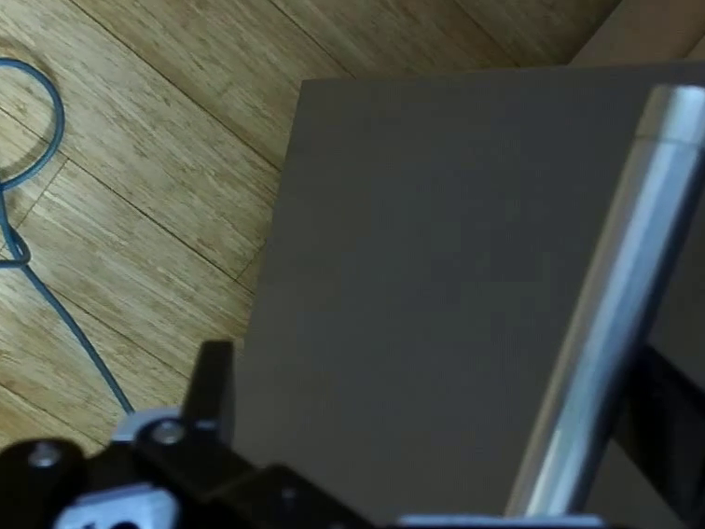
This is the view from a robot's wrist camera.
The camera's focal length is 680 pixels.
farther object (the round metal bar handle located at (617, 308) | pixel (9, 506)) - The round metal bar handle located at (617, 308)
